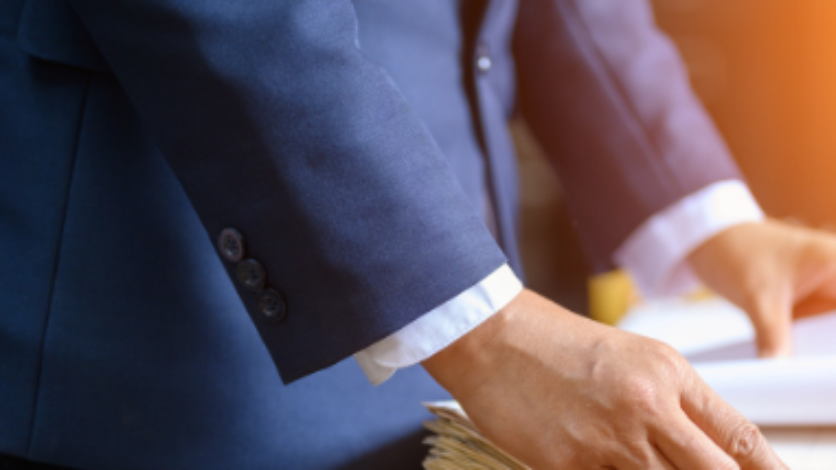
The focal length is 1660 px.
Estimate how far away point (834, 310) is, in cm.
108.6
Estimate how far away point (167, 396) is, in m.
0.90
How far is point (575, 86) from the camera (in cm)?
123.3
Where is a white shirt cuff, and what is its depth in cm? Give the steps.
Location: (439, 326)
Endpoints: (365, 372), (516, 280)
Span in the image = √((516 - 365)² + (372 - 280)²) = 177 px
Real span ≈ 8.5 cm
Depth = focal length · real span / span in the image = 1660 · 8.5 / 177 = 79.7 cm
